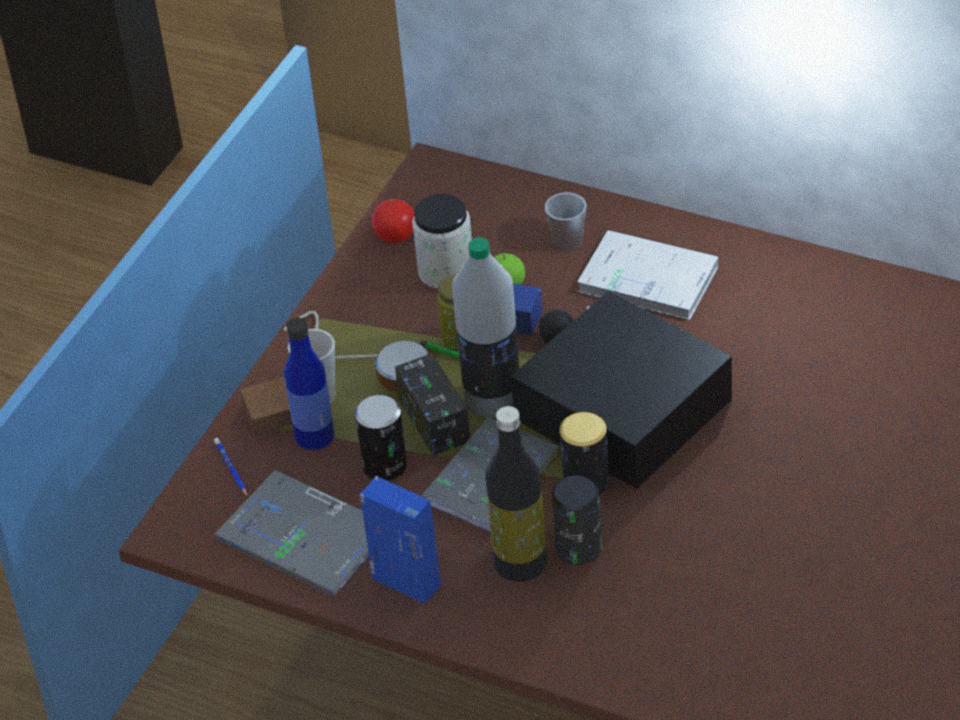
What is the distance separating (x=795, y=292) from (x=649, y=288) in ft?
0.748

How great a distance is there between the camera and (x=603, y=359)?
3.872 meters

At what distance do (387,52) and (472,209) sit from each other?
3.284 ft

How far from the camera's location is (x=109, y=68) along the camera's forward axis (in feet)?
16.908

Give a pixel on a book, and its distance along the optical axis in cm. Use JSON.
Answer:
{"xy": [299, 532], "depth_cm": 377.9}

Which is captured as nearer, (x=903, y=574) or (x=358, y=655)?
(x=903, y=574)

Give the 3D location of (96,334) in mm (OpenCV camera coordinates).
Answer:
(-584, -39, 3988)

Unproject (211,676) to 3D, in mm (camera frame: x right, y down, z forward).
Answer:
(-454, 535, 4428)

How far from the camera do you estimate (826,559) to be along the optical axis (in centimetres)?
369.1

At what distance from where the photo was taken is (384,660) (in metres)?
4.427

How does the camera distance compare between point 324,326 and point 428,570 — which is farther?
point 324,326

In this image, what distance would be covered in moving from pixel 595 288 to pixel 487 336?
0.340 meters

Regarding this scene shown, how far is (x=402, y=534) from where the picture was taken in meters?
3.600

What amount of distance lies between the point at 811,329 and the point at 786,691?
702 millimetres

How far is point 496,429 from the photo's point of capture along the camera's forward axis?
389.2 centimetres

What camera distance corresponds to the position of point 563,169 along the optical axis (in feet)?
14.088

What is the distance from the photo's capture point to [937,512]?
374.0 centimetres

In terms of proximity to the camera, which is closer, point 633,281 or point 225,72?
point 633,281
